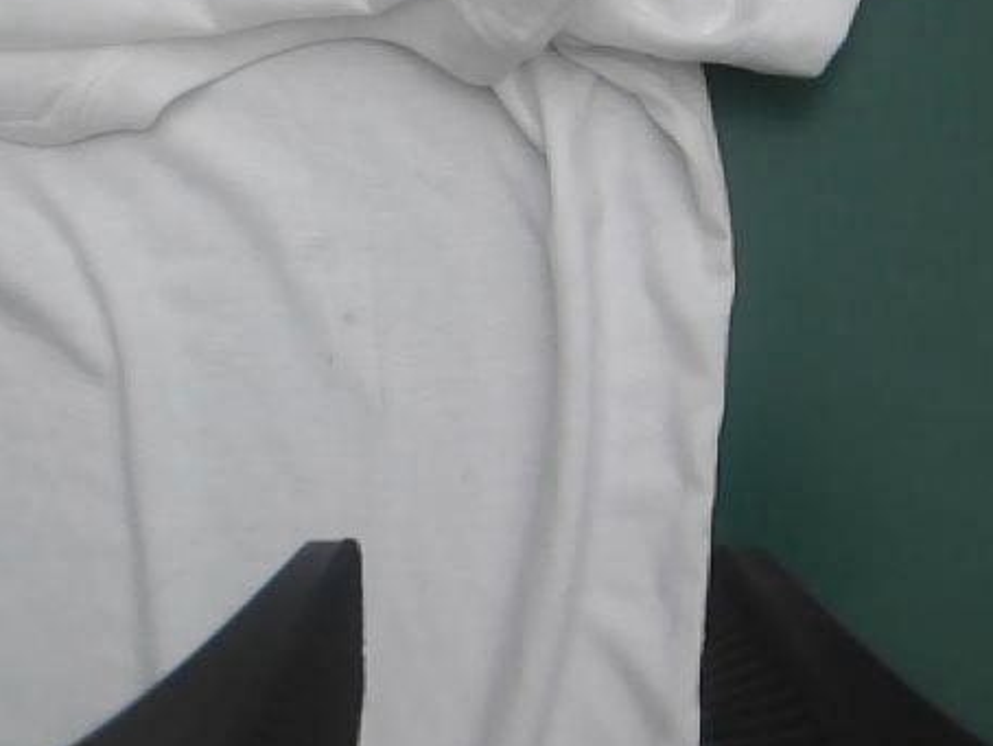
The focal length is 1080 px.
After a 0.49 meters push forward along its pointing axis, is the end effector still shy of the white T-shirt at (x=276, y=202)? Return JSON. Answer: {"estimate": false}
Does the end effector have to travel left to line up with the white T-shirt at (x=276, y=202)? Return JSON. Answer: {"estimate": true}
